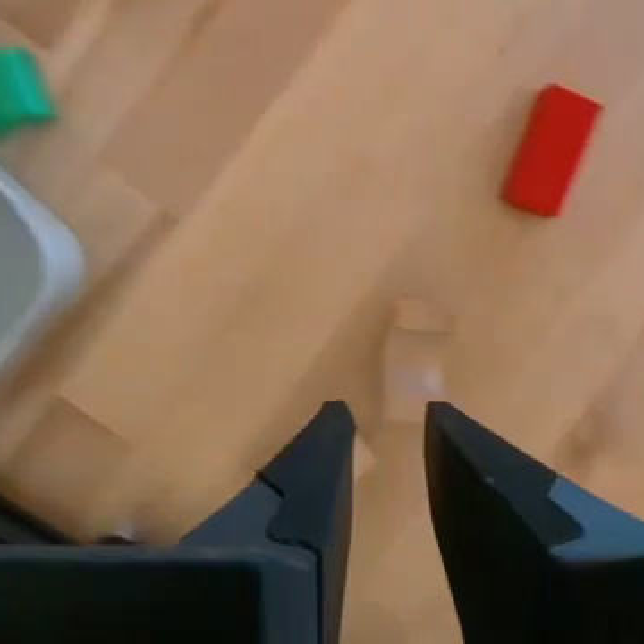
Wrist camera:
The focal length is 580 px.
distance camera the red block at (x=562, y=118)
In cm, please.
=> It's 29.9 cm away.
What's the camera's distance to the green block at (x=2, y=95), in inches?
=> 9.9 in, roughly.
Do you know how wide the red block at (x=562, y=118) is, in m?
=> roughly 0.033 m
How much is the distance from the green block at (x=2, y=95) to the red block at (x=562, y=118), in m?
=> I'd say 0.269 m.
